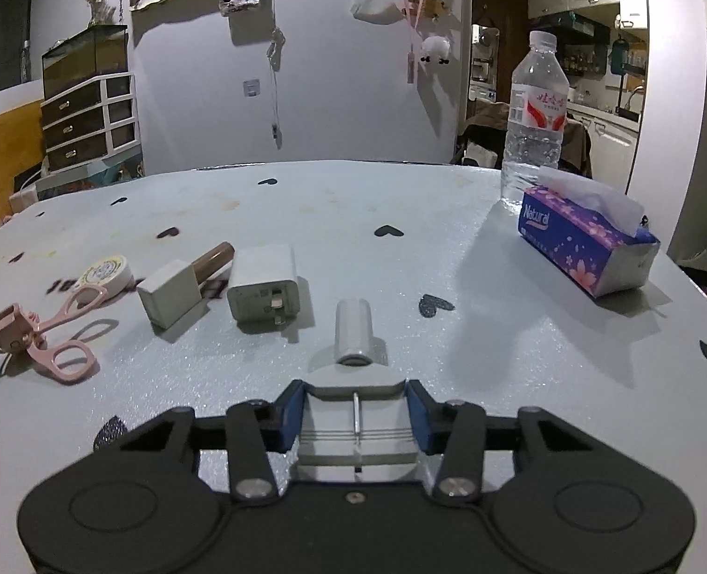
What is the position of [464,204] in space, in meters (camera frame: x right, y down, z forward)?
(0.127, -0.096, 0.378)

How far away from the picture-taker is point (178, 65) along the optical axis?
88.2cm

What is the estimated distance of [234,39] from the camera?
84.1cm

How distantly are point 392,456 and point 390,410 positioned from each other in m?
0.02

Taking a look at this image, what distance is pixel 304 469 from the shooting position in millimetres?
105

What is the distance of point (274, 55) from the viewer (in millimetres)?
879

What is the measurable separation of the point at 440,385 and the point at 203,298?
0.17 metres

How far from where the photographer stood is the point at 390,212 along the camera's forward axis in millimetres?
354

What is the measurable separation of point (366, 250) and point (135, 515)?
26.1 cm

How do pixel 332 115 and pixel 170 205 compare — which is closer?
pixel 170 205

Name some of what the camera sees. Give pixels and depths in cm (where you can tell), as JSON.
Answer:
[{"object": "round tin", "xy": [106, 270], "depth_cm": 23.9}, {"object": "brown tube", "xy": [213, 258], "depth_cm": 24.1}, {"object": "water bottle", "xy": [535, 115]}, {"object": "white block", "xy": [169, 299], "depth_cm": 20.3}, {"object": "purple tissue pack", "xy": [584, 245], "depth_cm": 22.7}, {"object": "white table", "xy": [351, 212], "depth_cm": 35.4}]

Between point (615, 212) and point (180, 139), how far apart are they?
4.072ft

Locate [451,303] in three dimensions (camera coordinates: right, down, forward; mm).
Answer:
(66, 11, 227)

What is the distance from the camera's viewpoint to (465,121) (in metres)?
0.93

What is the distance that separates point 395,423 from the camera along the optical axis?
0.12m

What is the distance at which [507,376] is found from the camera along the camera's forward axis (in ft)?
0.57

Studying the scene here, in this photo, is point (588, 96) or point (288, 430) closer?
point (288, 430)

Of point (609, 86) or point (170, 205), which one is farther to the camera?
point (609, 86)
